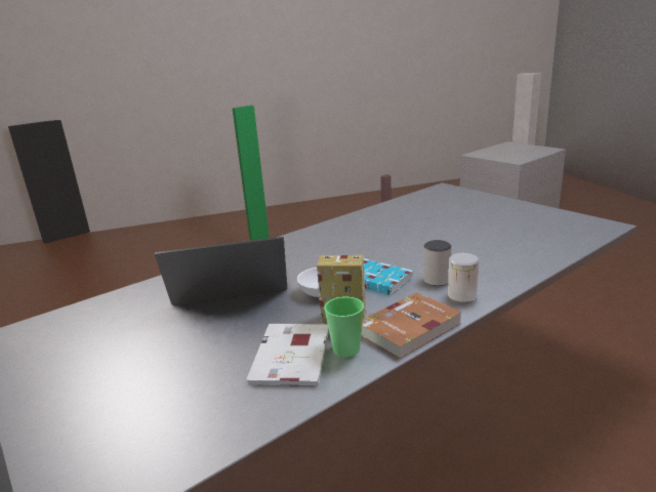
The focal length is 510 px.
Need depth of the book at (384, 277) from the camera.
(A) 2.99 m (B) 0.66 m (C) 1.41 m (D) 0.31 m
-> C
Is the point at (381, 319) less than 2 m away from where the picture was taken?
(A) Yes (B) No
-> A
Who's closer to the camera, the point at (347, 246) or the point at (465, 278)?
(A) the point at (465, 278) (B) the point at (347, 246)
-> A
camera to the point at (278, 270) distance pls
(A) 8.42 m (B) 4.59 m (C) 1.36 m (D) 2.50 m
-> C
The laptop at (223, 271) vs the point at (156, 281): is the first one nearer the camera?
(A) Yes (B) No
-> A
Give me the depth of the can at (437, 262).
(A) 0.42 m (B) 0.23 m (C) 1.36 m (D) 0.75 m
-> C
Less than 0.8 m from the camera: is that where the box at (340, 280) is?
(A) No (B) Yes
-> A
